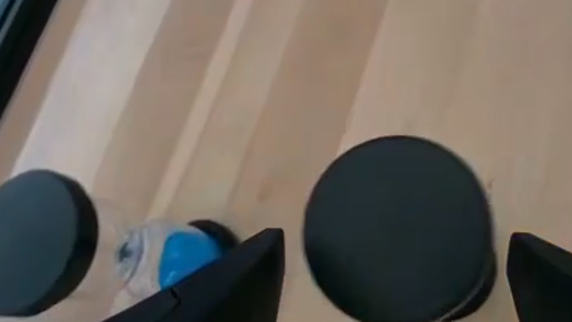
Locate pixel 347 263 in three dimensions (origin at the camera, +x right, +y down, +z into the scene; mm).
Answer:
(15, 25, 113)

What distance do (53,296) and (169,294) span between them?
0.094 meters

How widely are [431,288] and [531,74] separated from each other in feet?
0.490

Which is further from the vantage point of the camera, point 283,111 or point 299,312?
point 283,111

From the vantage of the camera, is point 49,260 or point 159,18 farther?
point 159,18

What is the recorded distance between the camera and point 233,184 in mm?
257

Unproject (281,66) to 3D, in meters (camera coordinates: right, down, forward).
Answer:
(-0.002, -0.052, 0.267)

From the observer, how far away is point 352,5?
26.0cm

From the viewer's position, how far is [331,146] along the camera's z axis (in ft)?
0.786

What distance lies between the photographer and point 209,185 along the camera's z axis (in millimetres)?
263

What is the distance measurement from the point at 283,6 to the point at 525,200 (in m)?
0.172

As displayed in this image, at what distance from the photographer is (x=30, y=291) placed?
0.500ft

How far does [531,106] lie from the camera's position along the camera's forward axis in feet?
0.668

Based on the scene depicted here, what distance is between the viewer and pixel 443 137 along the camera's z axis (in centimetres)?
21.7

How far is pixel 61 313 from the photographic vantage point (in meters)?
0.277

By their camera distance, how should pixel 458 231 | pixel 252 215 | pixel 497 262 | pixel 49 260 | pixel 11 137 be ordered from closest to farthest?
pixel 458 231, pixel 49 260, pixel 497 262, pixel 252 215, pixel 11 137

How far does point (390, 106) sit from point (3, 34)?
10.72 inches

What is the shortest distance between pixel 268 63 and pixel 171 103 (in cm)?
6.4

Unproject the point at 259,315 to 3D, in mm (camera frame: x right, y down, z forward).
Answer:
(-5, 28, 89)

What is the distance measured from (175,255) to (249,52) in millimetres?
129

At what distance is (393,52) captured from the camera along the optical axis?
0.791 feet

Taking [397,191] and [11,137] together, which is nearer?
[397,191]

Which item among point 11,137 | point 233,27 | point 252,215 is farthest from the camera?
point 11,137
